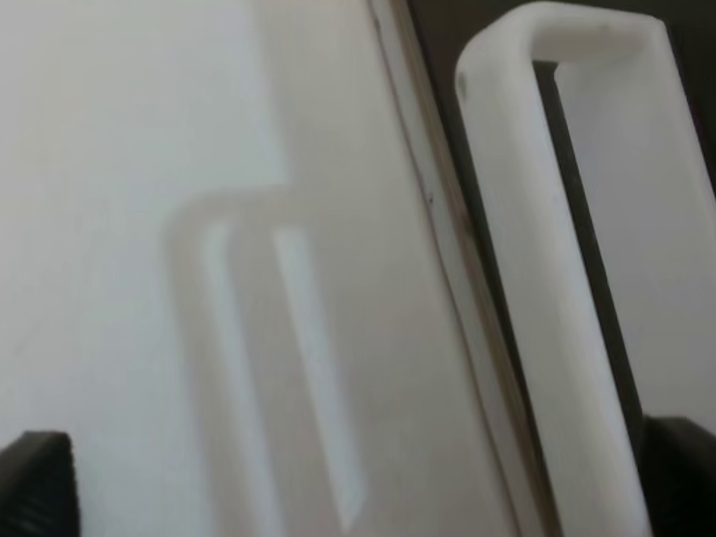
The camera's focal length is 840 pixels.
Need depth of the surface at 152,34 from the camera. I need it in m.
0.149 m
what depth is the surface at 166,348 at
I need it in m.
0.134 m
Can you tell how far the surface at 18,360 is from the camera, in m?
0.123 m
What's the length of the vector from the surface at 39,182 to the surface at 166,348, in m?
0.033 m
